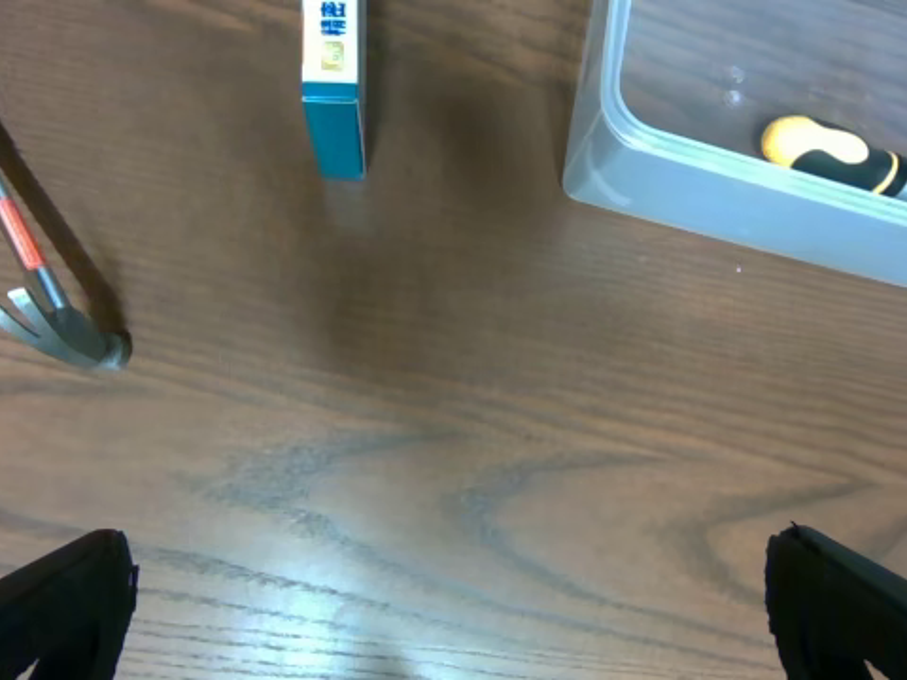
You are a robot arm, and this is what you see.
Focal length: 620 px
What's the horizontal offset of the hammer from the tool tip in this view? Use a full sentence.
The side-to-side move that centers the gripper on the hammer is 15.8 cm left.
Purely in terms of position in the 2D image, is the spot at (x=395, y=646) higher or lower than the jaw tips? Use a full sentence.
In the 2D image, the spot at (x=395, y=646) appears lower than the jaw tips.
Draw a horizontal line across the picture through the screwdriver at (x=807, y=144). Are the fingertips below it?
Yes.
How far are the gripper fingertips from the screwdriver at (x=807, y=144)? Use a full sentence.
The gap from the gripper tips to the screwdriver is around 29.2 cm.
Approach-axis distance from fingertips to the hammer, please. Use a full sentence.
Along where the gripper points, the separation between its tips and the hammer is 14.4 cm.
